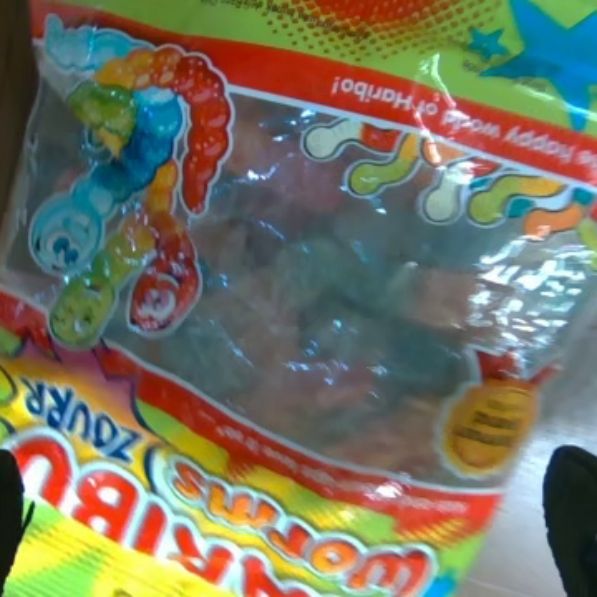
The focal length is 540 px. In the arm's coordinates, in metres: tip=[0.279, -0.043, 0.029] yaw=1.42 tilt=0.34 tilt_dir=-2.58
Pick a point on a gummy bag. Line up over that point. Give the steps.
Gummy bag: at (344, 184)
Spot straight below the gripper: (294, 449)
Offset right in the image ~ 0.008 m
Offset up in the image ~ 0.054 m
Image right, in the arm's axes = (cos(yaw), sin(yaw)) = (cos(1.42), sin(1.42)) = (0.150, 0.989)
Image up, in the arm's axes = (-sin(yaw), cos(yaw)) = (-0.989, 0.150)
Move = offset right * image right + offset up * image up = 0.008 * (0.150, 0.989) + 0.054 * (-0.989, 0.150) = (-0.052, 0.016) m
New position = tip + move = (0.279, -0.043) + (-0.052, 0.016) = (0.227, -0.027) m
Distance to move = sqrt((-0.052)**2 + 0.016**2) = 0.054 m
Lined up before the move (within 0.02 m)? 0.054 >= 0.02, so no
